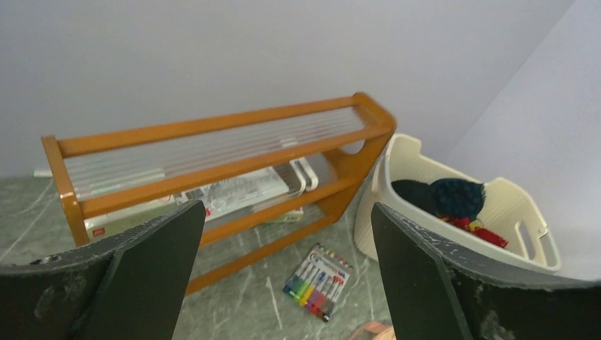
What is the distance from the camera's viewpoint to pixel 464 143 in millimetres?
931

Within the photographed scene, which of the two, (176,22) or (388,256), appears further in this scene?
(176,22)

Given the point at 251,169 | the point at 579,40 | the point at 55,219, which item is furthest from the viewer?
the point at 579,40

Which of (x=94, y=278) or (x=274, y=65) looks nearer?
(x=94, y=278)

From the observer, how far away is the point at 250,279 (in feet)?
1.885

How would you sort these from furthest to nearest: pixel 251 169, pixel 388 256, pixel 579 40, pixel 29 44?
pixel 579 40
pixel 29 44
pixel 251 169
pixel 388 256

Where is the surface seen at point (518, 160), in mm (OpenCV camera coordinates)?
(571, -30, 790)

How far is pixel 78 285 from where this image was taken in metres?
0.065

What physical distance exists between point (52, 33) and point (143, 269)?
0.541 meters

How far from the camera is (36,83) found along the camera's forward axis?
49.4 centimetres

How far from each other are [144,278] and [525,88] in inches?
37.74

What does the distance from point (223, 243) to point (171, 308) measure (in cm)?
51.7

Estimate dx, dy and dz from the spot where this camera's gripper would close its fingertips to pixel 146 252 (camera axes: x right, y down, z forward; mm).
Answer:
(-41, 7, -56)

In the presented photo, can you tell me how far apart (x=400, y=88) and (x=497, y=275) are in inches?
28.78

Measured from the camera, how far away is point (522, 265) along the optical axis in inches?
21.63

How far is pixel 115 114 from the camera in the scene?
56.7cm

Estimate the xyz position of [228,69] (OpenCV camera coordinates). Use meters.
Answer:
(-0.133, -0.194, 0.574)

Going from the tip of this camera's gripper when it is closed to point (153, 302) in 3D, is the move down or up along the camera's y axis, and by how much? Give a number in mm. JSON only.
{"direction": "down", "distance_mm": 25}

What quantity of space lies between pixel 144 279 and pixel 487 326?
0.090m

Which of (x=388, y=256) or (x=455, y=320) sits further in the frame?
(x=388, y=256)

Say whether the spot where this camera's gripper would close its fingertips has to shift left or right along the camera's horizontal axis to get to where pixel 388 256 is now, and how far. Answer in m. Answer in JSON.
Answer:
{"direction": "right", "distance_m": 0.041}

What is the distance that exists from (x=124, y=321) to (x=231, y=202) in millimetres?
413

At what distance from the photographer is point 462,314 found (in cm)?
6.7

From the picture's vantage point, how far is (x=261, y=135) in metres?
0.436

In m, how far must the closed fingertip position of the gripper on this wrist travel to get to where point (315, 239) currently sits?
0.555

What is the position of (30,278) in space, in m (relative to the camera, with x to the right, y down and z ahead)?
(-0.048, 0.019, 0.054)

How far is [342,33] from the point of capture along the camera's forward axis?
59.3cm
